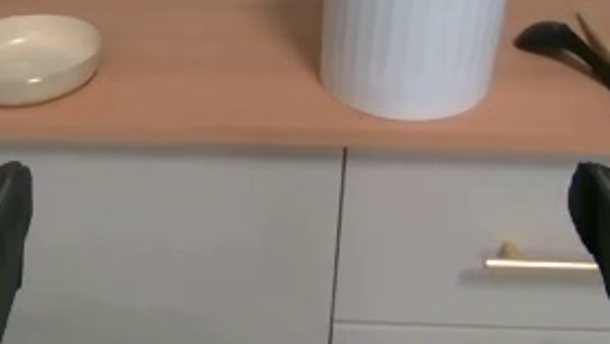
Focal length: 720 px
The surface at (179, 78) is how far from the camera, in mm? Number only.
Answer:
590
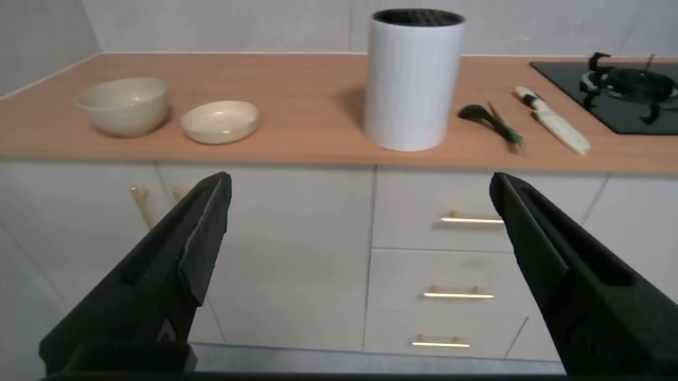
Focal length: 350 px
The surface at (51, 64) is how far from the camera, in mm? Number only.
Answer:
829
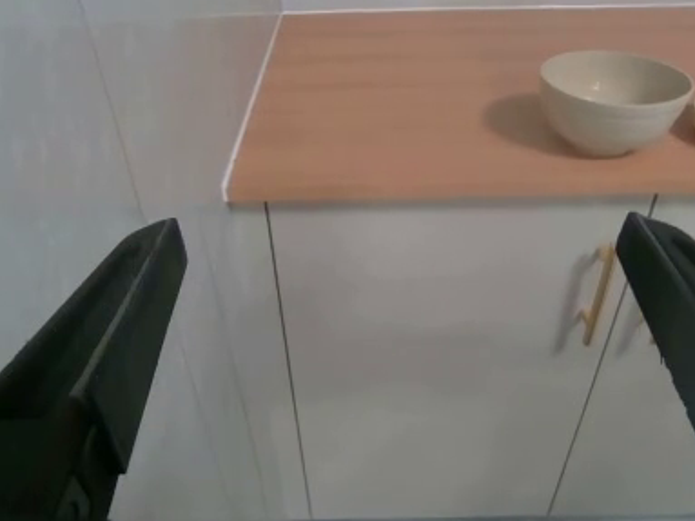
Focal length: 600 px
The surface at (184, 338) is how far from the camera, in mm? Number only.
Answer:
412
